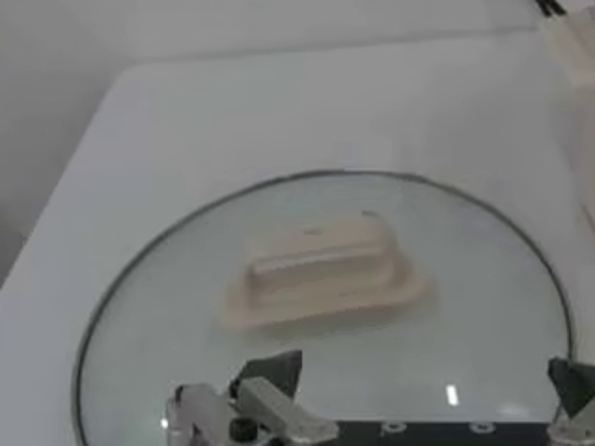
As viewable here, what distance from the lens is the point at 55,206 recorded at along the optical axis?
0.494 metres

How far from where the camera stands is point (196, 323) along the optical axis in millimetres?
374

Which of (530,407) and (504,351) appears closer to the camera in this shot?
(530,407)

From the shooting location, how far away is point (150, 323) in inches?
14.99

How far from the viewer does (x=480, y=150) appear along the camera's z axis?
47.5 cm

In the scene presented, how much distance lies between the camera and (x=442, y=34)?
0.624 meters

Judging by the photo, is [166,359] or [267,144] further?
[267,144]

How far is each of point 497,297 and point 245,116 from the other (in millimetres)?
290

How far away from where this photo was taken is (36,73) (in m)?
0.667

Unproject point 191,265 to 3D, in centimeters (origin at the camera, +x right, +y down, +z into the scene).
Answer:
(-6.6, 2.8, 41.2)

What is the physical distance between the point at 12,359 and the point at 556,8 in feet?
1.827

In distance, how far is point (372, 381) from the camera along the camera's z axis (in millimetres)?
330

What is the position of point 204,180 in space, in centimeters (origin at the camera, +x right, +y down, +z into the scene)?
(-6.9, -3.3, 49.1)

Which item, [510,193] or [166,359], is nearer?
[166,359]

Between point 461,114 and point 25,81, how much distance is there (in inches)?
17.57

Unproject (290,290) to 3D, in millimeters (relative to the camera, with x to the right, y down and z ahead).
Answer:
(-3, 37, 342)

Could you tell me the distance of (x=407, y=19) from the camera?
61.6 centimetres

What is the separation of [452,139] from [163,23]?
31.8cm

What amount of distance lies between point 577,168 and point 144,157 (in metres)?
0.346

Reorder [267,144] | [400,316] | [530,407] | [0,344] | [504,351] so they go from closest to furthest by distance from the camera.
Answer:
[530,407]
[504,351]
[400,316]
[0,344]
[267,144]

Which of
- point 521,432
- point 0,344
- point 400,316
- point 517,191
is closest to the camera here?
point 521,432

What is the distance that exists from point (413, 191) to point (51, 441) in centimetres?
27.0

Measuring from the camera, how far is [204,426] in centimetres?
16.5
